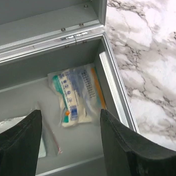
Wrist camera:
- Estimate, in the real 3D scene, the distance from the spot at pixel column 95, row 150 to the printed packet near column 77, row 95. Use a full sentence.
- The spot at pixel column 95, row 150 and the printed packet near column 77, row 95 are 9.2 cm apart.
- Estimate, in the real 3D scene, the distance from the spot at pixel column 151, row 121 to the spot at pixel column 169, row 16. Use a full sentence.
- The spot at pixel column 151, row 121 and the spot at pixel column 169, row 16 are 19.4 cm apart.
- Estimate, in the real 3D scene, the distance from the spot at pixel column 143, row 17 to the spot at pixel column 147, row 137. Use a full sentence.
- The spot at pixel column 143, row 17 and the spot at pixel column 147, row 137 are 21.1 cm apart.
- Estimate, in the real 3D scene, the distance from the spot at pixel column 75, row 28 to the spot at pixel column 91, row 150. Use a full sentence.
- The spot at pixel column 75, row 28 and the spot at pixel column 91, row 150 are 18.9 cm apart.
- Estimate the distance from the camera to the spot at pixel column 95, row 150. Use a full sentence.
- The distance from the camera to the spot at pixel column 95, row 150 comes out to 31.0 cm.
